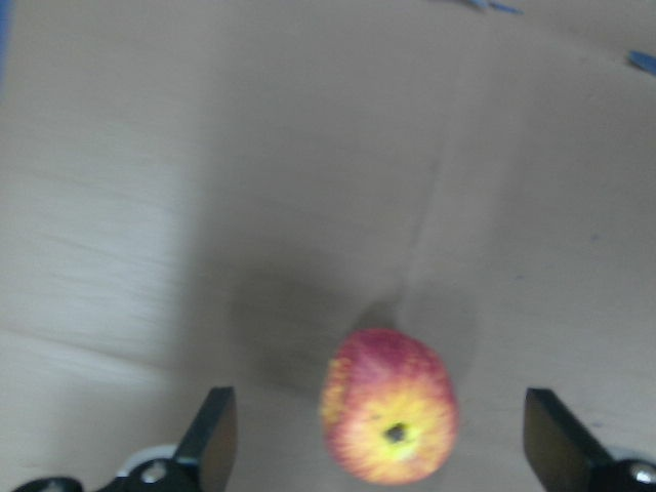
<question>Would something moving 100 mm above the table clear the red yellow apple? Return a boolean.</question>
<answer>true</answer>
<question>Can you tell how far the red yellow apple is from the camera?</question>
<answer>212 mm</answer>
